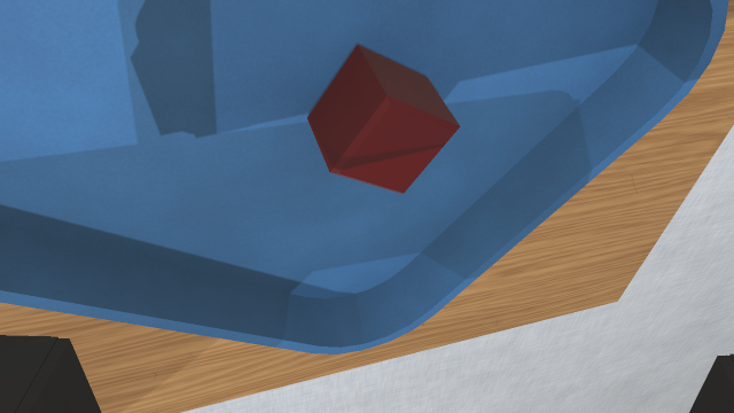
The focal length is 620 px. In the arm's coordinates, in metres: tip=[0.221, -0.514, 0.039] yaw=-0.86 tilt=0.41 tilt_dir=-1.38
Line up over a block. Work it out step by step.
Block: at (380, 122)
Where the gripper would land: (269, 79)
Gap right in the image ≈ 0.023 m
Gap up in the image ≈ 0.000 m
Image right, in the arm's axes = (cos(yaw), sin(yaw)) = (cos(-0.86), sin(-0.86)) = (0.652, -0.758)
Image up, in the arm's axes = (-sin(yaw), cos(yaw)) = (0.758, 0.652)
Move = gap right × image right + gap up × image up = 0.023 × (0.652, -0.758) + 0.000 × (0.758, 0.652) = (0.015, -0.017) m
Target = tip + move = (0.221, -0.514) + (0.015, -0.017) = (0.236, -0.531) m
Distance to move = √(0.015² + (-0.017)²) = 0.023 m
Already lined up (within 0.02 m)? 0.023 ≥ 0.02, so no
